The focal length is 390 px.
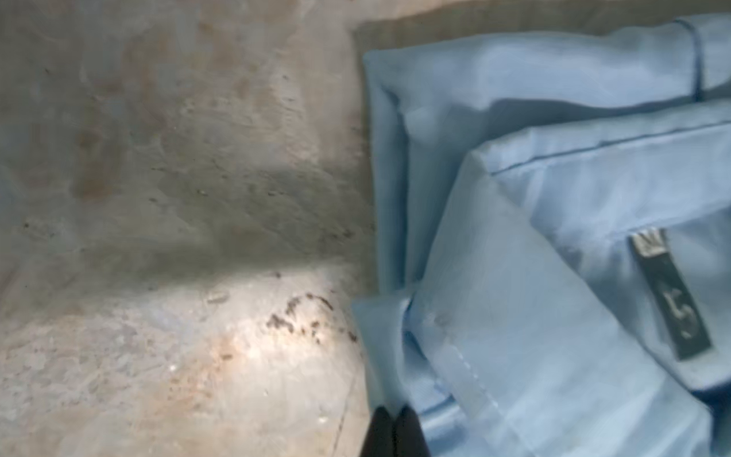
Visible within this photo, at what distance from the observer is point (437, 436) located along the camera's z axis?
109 mm

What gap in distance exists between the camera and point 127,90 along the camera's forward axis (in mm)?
100

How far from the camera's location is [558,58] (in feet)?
0.355

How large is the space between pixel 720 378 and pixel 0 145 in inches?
8.19

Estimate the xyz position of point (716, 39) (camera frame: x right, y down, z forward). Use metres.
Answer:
(0.117, -0.059, 0.116)

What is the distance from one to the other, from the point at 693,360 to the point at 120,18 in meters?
0.181

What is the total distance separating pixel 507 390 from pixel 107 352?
0.114 m

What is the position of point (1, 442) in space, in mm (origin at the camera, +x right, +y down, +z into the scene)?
(-104, 57, 122)

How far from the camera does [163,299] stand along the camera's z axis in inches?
4.73

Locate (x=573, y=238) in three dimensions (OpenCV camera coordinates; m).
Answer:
(0.062, 0.003, 0.110)

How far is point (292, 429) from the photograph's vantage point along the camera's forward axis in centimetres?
14.7

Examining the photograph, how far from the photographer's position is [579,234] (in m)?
0.110

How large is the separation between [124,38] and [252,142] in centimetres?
3.7

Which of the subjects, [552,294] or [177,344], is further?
[177,344]

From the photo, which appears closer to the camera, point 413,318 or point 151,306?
point 413,318

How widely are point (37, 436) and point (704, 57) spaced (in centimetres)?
23.3

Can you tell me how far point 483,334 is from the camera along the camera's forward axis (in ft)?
0.322

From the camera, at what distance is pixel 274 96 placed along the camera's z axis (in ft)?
0.359

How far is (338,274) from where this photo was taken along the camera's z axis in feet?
0.434

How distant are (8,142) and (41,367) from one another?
59 mm
